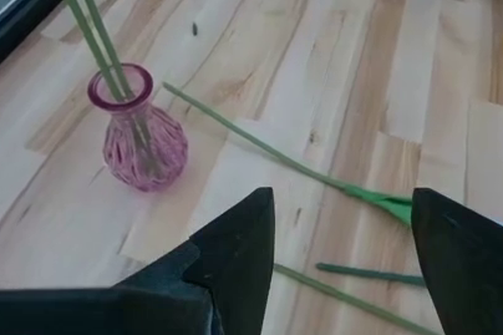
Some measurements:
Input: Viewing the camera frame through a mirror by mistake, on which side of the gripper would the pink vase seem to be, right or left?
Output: Right
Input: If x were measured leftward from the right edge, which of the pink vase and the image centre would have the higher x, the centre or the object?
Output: The object
